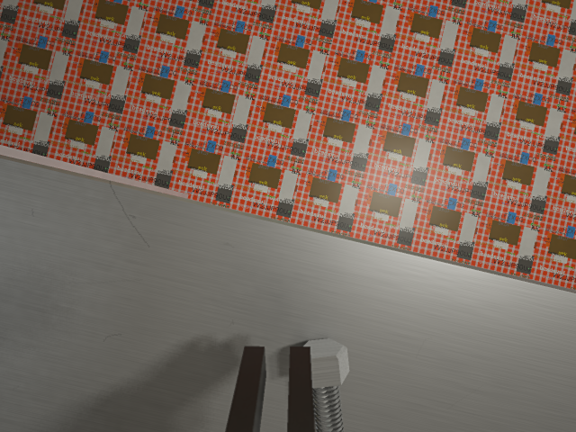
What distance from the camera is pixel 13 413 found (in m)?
0.171

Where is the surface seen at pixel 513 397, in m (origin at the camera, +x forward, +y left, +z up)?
(0.173, -0.138, -0.111)

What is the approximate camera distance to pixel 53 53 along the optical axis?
0.950m

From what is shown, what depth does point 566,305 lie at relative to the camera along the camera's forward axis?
17.5cm

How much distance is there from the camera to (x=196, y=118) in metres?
0.952

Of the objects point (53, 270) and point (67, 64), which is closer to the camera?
point (53, 270)

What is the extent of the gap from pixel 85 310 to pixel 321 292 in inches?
5.62

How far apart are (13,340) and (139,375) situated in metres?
0.078

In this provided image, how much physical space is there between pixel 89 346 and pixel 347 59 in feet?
3.426

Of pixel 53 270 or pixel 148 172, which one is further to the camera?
pixel 148 172

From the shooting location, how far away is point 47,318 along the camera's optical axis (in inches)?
6.75

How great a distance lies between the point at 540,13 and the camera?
0.968m

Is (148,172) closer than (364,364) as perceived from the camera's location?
No

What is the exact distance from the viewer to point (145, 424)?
0.171 metres

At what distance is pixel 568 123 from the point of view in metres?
0.964

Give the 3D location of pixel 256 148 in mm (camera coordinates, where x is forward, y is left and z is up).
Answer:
(952, 107, 224)
